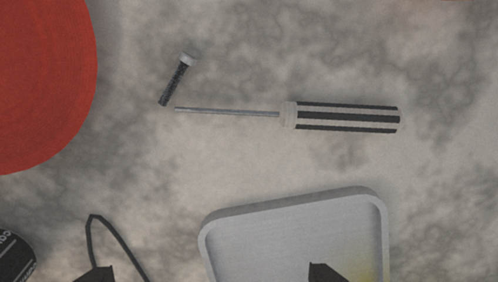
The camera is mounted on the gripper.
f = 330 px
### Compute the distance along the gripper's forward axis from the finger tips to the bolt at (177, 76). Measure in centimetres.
10.9 centimetres

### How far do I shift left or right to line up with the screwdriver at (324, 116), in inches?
2.4 inches to the right

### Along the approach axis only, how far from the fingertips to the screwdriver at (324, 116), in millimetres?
100 millimetres

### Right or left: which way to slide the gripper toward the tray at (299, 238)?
right

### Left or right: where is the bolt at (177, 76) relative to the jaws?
left

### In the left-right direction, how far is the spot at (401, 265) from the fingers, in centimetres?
14.0 centimetres to the right

